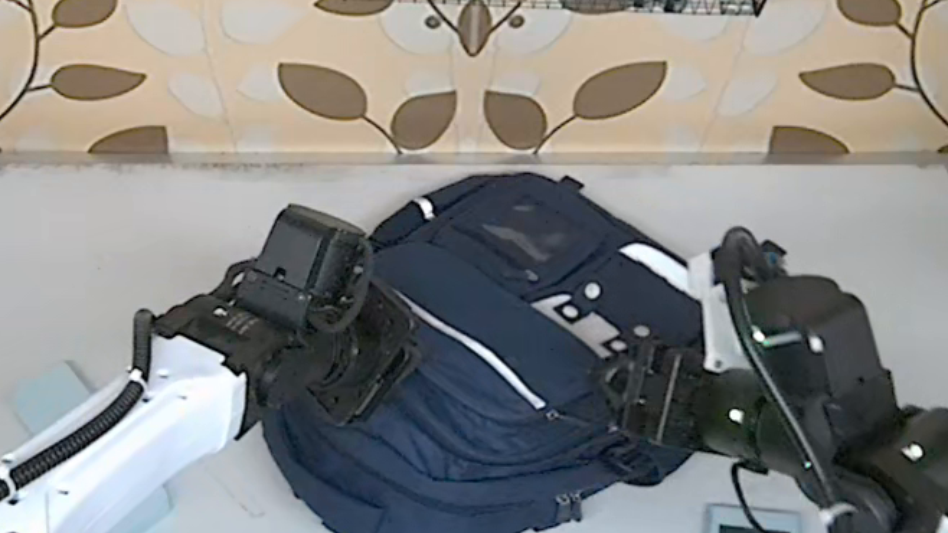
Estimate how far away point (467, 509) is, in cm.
84.4
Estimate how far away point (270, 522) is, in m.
0.942
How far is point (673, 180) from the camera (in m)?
1.224
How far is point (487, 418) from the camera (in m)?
0.837
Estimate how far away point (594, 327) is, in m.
0.987
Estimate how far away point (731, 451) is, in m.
0.685
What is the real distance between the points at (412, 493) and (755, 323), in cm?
33.7
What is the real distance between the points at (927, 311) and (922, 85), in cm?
26.7
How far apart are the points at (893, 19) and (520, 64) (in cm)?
39.4
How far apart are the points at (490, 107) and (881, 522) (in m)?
0.744
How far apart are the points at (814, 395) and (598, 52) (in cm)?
63.1
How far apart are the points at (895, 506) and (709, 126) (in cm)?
74.7
